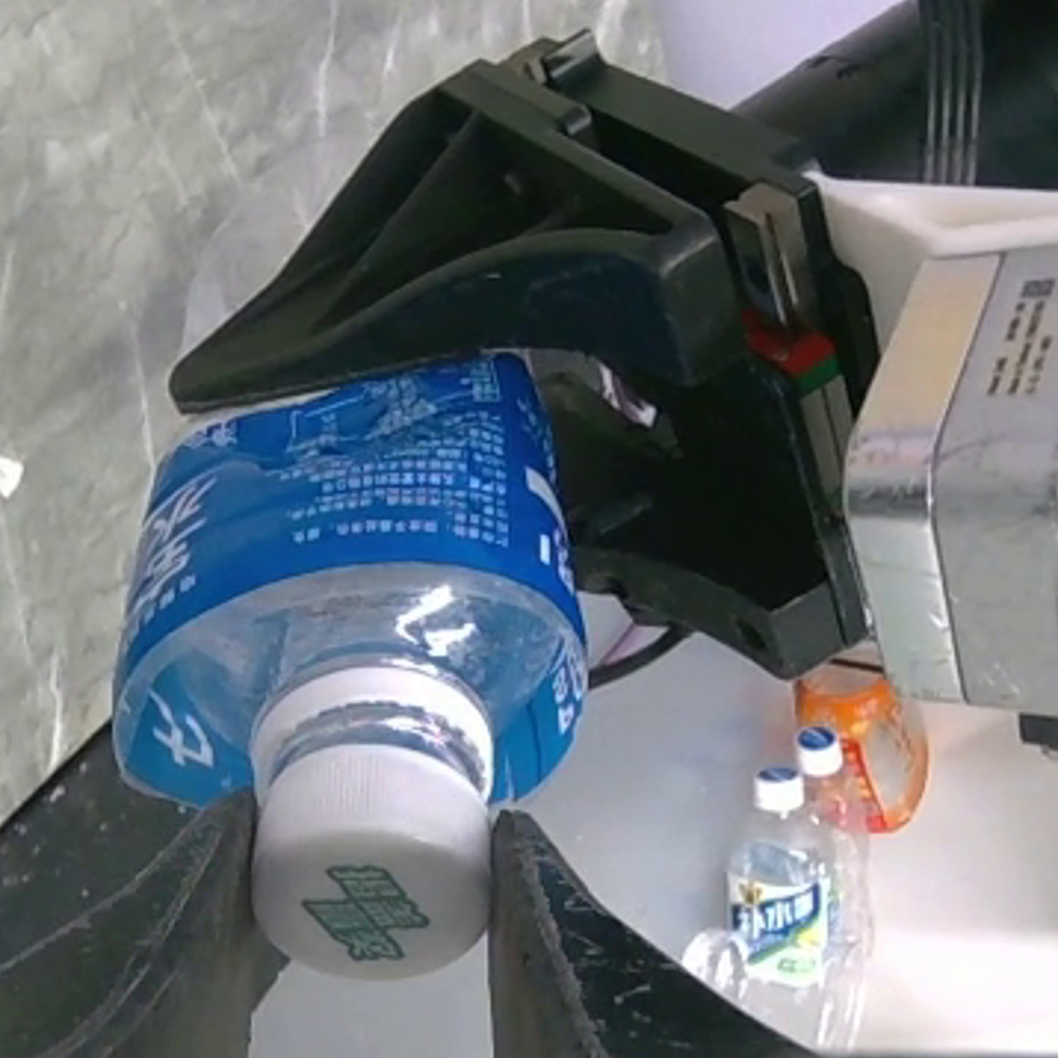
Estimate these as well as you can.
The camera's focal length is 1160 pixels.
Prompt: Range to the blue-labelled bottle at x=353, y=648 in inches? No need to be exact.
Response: 6 in

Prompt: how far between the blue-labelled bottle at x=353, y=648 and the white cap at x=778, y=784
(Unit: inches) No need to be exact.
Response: 25 in

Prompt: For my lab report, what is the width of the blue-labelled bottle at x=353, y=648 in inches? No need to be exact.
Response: 3 in

